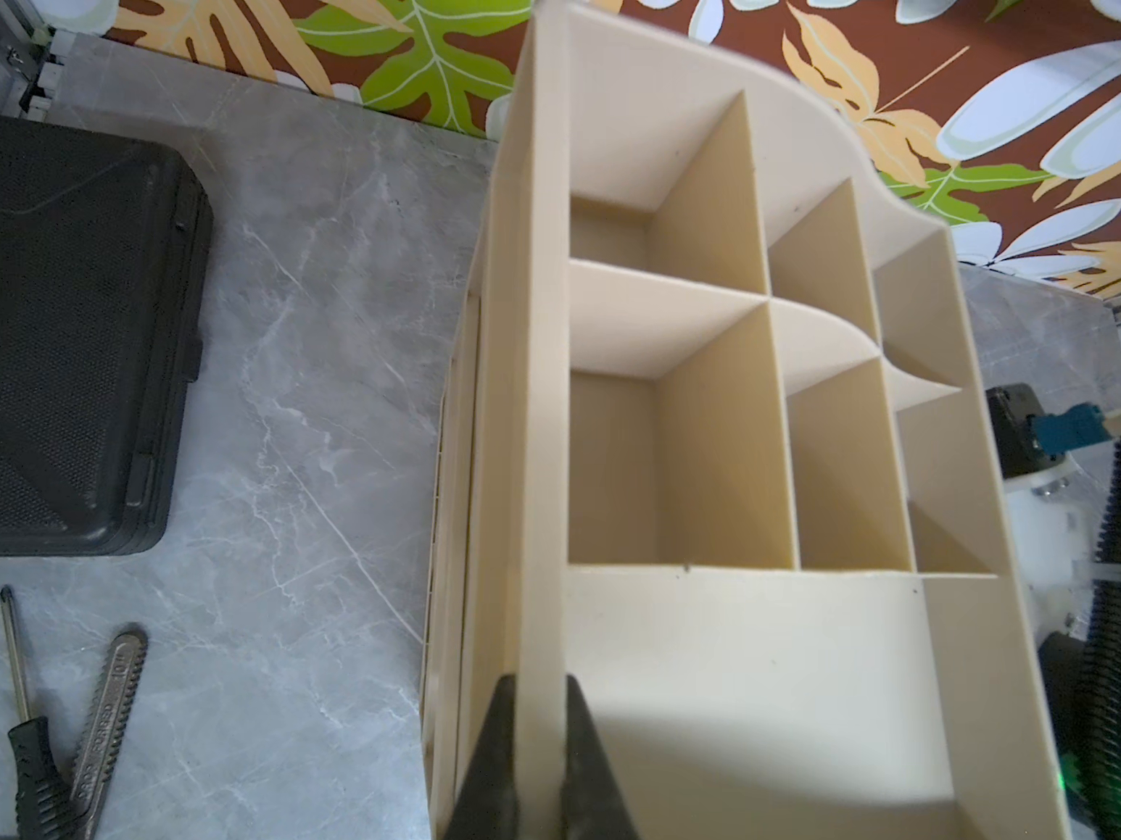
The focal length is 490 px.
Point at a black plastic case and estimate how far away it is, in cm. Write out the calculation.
Position in the image: (26, 237)
Endpoints: (26, 121), (26, 554)
Size in the image = 554 − 121 = 433 px
Physical size ≈ 23.0 cm
Distance from the camera = focal length × physical size ÷ size in the image = 490 × 23.0 ÷ 433 = 26.0 cm
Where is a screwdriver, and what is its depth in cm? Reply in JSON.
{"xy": [46, 822], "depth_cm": 24.8}
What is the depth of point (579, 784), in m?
0.07
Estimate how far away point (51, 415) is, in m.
0.25
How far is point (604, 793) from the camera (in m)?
0.07
